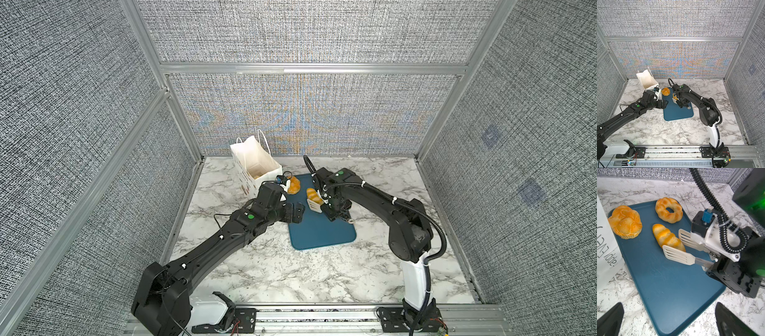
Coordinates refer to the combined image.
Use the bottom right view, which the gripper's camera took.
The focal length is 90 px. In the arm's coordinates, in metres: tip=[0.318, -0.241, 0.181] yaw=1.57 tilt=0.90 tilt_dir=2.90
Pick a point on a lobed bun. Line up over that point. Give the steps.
Lobed bun: pixel (625, 223)
Going straight down, the gripper lands at: (648, 301)
Gap right in the image ≈ -0.079 m
Gap up in the image ≈ 0.176 m
Image right, in the arm's axes = (cos(yaw), sin(yaw)) = (cos(1.57), sin(1.57)) = (0.001, 1.000)
Image up, in the arm's axes = (-sin(yaw), cos(yaw)) = (-1.000, 0.001)
Move = gap right × image right + gap up × image up = -0.079 × (0.001, 1.000) + 0.176 × (-1.000, 0.001) = (-0.176, -0.079) m
Target = tip + move = (0.318, -0.241) + (-0.176, -0.079) = (0.142, -0.320) m
Distance to move = √((-0.176)² + (-0.079)²) = 0.193 m
Already lined up (within 0.02 m)? 0.193 ≥ 0.02, so no
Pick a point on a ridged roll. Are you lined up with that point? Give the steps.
Ridged roll: pixel (666, 237)
Going straight down, the gripper lands at: (648, 301)
Gap right in the image ≈ 0.036 m
Gap up in the image ≈ 0.159 m
Image right, in the arm's axes = (cos(yaw), sin(yaw)) = (cos(1.57), sin(1.57)) = (0.001, 1.000)
Image up, in the arm's axes = (-sin(yaw), cos(yaw)) = (-1.000, 0.001)
Move = gap right × image right + gap up × image up = 0.036 × (0.001, 1.000) + 0.159 × (-1.000, 0.001) = (-0.159, 0.036) m
Target = tip + move = (0.318, -0.241) + (-0.159, 0.036) = (0.159, -0.205) m
Distance to move = √((-0.159)² + 0.036²) = 0.163 m
Lined up (within 0.02 m)? 0.163 ≥ 0.02, so no
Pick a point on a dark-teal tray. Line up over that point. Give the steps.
Dark-teal tray: pixel (660, 284)
Going straight down, the gripper lands at: (648, 301)
Gap right in the image ≈ 0.030 m
Gap up in the image ≈ 0.040 m
Image right, in the arm's axes = (cos(yaw), sin(yaw)) = (cos(1.57), sin(1.57)) = (0.001, 1.000)
Image up, in the arm's axes = (-sin(yaw), cos(yaw)) = (-1.000, 0.001)
Move = gap right × image right + gap up × image up = 0.030 × (0.001, 1.000) + 0.040 × (-1.000, 0.001) = (-0.040, 0.030) m
Target = tip + move = (0.318, -0.241) + (-0.040, 0.030) = (0.278, -0.211) m
Distance to move = √((-0.040)² + 0.030²) = 0.050 m
Already lined up (within 0.02 m)? 0.050 ≥ 0.02, so no
